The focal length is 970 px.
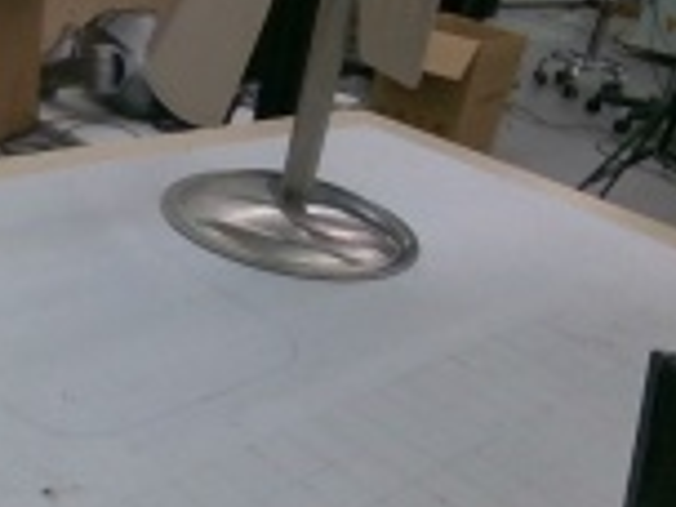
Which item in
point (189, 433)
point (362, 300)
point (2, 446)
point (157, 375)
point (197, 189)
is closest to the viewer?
point (2, 446)

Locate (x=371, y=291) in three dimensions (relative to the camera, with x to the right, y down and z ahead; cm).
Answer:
(1.5, 2.0, 50.7)

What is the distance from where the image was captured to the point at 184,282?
465 mm

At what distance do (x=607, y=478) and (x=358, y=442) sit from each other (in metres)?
0.099

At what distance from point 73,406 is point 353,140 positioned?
0.442 metres

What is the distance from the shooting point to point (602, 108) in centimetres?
410.3

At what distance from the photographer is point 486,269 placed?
567 mm

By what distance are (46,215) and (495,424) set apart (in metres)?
0.254

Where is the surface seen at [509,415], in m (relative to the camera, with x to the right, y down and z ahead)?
(0.069, 0.068, 0.421)

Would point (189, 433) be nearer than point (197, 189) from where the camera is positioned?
Yes

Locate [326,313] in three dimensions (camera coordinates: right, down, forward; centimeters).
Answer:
(-0.7, 2.9, 47.0)

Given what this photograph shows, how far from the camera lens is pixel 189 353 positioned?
40.4cm

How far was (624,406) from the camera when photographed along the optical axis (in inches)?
17.86

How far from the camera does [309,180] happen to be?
0.560 meters

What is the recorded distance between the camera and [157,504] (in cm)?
30.9

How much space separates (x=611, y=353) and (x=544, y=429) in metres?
0.098

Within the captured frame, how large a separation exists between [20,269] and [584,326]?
286 mm

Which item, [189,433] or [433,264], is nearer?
[189,433]

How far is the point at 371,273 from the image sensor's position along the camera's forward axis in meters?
0.522

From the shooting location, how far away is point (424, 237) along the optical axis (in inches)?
23.44

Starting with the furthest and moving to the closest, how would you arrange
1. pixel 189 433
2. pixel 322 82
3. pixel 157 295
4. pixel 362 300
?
pixel 322 82
pixel 362 300
pixel 157 295
pixel 189 433

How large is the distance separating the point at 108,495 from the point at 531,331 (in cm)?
26.2

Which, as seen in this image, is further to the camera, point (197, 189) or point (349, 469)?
point (197, 189)
